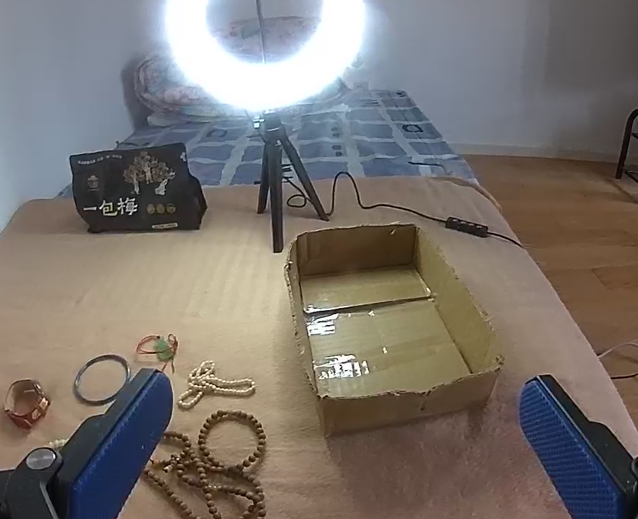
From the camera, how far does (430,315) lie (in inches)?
18.56

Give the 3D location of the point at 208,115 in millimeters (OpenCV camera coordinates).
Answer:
(-374, -479, 1315)

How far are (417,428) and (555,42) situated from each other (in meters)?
1.955

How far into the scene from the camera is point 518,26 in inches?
60.24

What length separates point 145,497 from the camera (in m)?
0.298

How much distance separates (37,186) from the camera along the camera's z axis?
2.728 ft

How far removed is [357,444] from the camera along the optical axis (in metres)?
0.345

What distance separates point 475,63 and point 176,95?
1.282m

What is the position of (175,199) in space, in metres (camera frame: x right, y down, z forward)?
(-0.236, -0.098, 0.657)

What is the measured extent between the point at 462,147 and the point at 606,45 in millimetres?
960

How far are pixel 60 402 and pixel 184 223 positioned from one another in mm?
373

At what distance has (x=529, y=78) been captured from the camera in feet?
5.452

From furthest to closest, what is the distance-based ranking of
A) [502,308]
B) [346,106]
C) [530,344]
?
[346,106] → [502,308] → [530,344]

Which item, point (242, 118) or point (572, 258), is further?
point (242, 118)

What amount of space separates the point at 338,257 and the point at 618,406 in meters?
0.389

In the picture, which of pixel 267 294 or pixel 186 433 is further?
pixel 267 294

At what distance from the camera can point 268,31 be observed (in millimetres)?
1180

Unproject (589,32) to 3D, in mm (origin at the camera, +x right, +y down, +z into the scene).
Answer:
(1291, -1092, 1490)

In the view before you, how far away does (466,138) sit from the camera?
185.2cm

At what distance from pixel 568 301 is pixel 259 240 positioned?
83.1 centimetres

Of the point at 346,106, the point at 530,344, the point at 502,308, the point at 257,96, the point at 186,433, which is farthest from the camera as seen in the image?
the point at 346,106

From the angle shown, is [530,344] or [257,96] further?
[257,96]

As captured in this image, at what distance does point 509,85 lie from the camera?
1.692 metres
